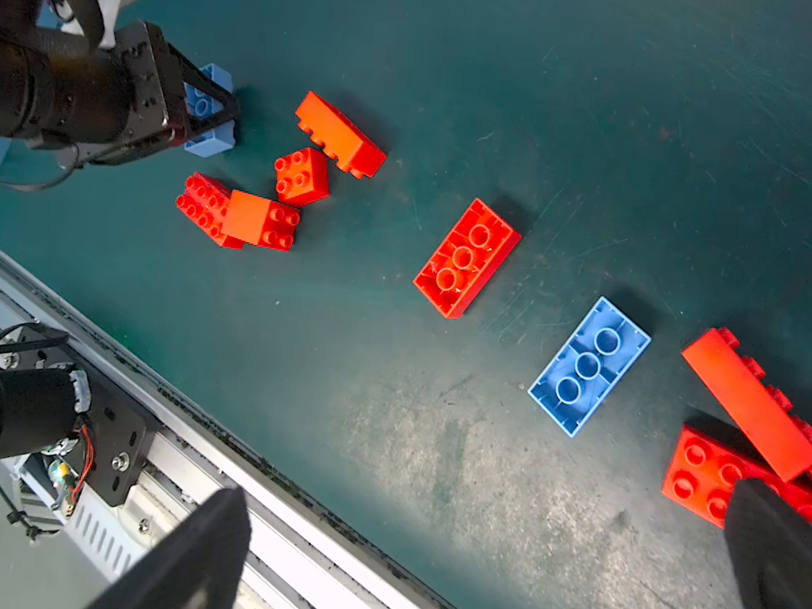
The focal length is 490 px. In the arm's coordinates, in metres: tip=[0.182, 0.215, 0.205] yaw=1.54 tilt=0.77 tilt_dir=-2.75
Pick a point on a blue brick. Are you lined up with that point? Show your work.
Blue brick: at (607, 342)
Spot straight below the gripper: (587, 412)
Gap right in the picture ≈ 0.013 m
Gap up in the picture ≈ 0.034 m
Picture right, in the arm's axes = (cos(yaw), sin(yaw)) = (cos(1.54), sin(1.54)) = (0.031, 1.000)
Picture up, in the arm's axes = (-sin(yaw), cos(yaw)) = (-1.000, 0.031)
Move = gap right × picture right + gap up × picture up = 0.013 × (0.031, 1.000) + 0.034 × (-1.000, 0.031) = (-0.034, 0.014) m
Goal = tip + move = (0.182, 0.215) + (-0.034, 0.014) = (0.148, 0.229) m
Length of the move = √((-0.034)² + 0.014²) = 0.037 m
Lined up (within 0.02 m)? 0.037 ≥ 0.02, so no
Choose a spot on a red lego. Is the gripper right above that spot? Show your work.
Red lego: at (483, 240)
Spot straight below the gripper: (587, 412)
Gap right in the picture ≈ -0.058 m
Gap up in the picture ≈ 0.094 m
Picture right, in the arm's axes = (cos(yaw), sin(yaw)) = (cos(1.54), sin(1.54)) = (0.031, 1.000)
Picture up, in the arm's axes = (-sin(yaw), cos(yaw)) = (-1.000, 0.031)
Move = gap right × picture right + gap up × picture up = -0.058 × (0.031, 1.000) + 0.094 × (-1.000, 0.031) = (-0.096, -0.055) m
Goal = tip + move = (0.182, 0.215) + (-0.096, -0.055) = (0.086, 0.160) m
Length of the move = √((-0.096)² + (-0.055)²) = 0.111 m
Lined up (within 0.02 m)? 0.111 ≥ 0.02, so no
